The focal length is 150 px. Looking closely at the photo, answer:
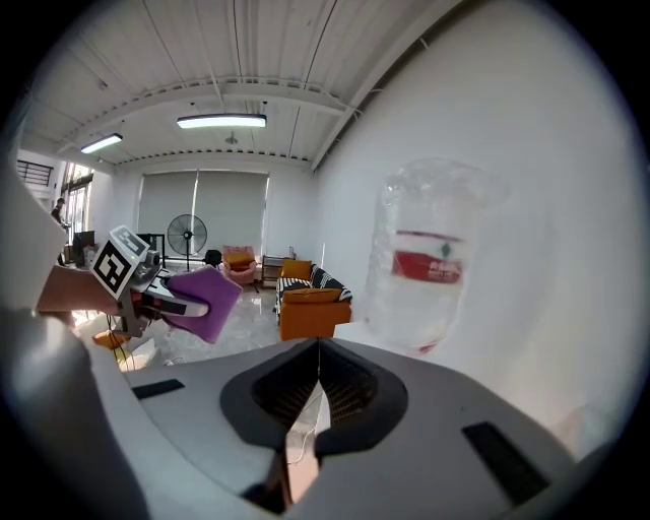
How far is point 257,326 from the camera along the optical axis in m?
1.746

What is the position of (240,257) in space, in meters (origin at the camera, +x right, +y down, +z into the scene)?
(-1.586, -0.087, 2.704)

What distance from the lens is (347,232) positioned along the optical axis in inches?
65.77

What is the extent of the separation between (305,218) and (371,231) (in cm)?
230.0

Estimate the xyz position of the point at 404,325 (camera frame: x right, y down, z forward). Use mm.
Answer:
(188, 147, 314)

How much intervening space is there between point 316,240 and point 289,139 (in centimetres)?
194.8

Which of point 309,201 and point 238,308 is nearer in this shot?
point 238,308

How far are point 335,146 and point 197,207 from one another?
3.246m

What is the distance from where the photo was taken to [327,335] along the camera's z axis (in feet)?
4.712

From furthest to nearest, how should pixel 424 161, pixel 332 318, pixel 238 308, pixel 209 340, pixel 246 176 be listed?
pixel 246 176 > pixel 238 308 > pixel 332 318 > pixel 424 161 > pixel 209 340

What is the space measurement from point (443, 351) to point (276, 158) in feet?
12.940

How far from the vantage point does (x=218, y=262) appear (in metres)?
3.009

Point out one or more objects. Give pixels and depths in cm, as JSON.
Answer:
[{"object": "bottle", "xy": [427, 259], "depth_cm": 26.7}]

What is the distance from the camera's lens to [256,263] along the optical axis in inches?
109.81

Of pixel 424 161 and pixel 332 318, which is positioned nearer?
pixel 424 161

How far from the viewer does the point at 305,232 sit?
10.829ft

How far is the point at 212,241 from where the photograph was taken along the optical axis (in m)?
3.024

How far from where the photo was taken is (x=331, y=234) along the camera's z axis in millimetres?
2175
